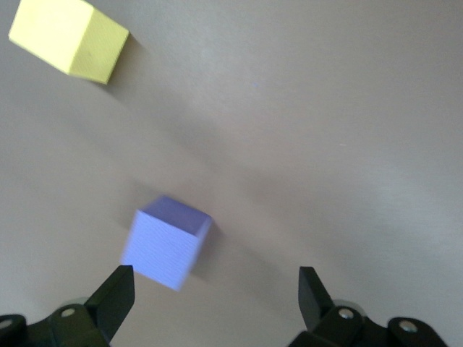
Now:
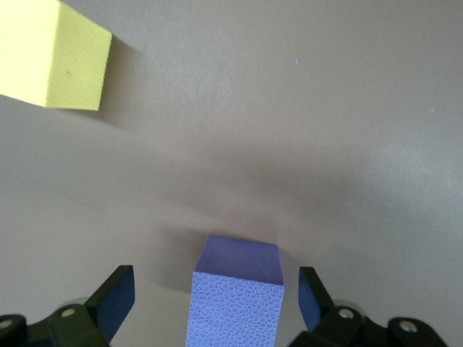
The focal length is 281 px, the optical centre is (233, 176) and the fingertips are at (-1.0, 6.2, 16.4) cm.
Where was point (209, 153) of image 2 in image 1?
[177, 134]
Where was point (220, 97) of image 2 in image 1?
[194, 97]
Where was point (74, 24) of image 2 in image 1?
[100, 23]
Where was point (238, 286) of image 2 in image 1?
[167, 230]
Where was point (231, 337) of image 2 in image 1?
[153, 264]
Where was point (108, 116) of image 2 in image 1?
[112, 89]
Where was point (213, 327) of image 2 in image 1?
[141, 253]
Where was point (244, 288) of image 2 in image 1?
[171, 232]
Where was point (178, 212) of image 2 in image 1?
[144, 171]
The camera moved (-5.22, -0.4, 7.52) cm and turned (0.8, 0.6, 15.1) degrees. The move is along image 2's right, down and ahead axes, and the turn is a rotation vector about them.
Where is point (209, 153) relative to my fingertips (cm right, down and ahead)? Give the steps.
Match in image 1: (177, 134)
Lens distortion: small
With the camera's turn undone = (177, 134) rotated by (-0.8, -0.6, -15.1) degrees = (166, 154)
Shift in x = 166 - 209 = -43 px
Pixels from centre = 166 - 233 = -67 px
Depth = (focal length · move right - pixels from centre · move ahead) / shift = (281 · (-5.22) - (-67) · 7.52) / (-43) = (-1466.82 - (-503.84)) / (-43) = -962.98 / (-43) = 22.4 cm
Right of the camera = (x - centre x) · depth / focal length = (209 - 233) · 22.4 / 281 = -1.9 cm
Down from the camera = (y - centre y) · depth / focal length = (153 - 176) · 22.4 / 281 = -1.8 cm
From the fingertips = (right, down, depth) - fingertips = (-1.9, -1.8, 22.4) - (-1.0, 6.2, 16.4) = (-0.9, -8.0, 6.0) cm
Would the fingertips close on that exact spot? no
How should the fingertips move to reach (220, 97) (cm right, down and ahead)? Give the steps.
Match in image 1: (194, 97)
Lens distortion: small
With the camera's turn undone = (194, 97) rotated by (-0.8, -0.6, -15.1) degrees = (172, 114)
Shift in x = 172 - 220 = -48 px
Pixels from centre = 172 - 233 = -61 px
Depth = (focal length · move right - pixels from centre · move ahead) / shift = (281 · (-5.22) - (-61) · 7.52) / (-48) = (-1466.82 - (-458.72)) / (-48) = -1008.1 / (-48) = 21.0 cm
Right of the camera = (x - centre x) · depth / focal length = (220 - 233) · 21.0 / 281 = -1.0 cm
Down from the camera = (y - centre y) · depth / focal length = (97 - 176) · 21.0 / 281 = -5.9 cm
From the fingertips = (right, down, depth) - fingertips = (-1.0, -5.9, 21.0) - (-1.0, 6.2, 16.4) = (0.0, -12.1, 4.6) cm
Would the fingertips close on that exact spot? no
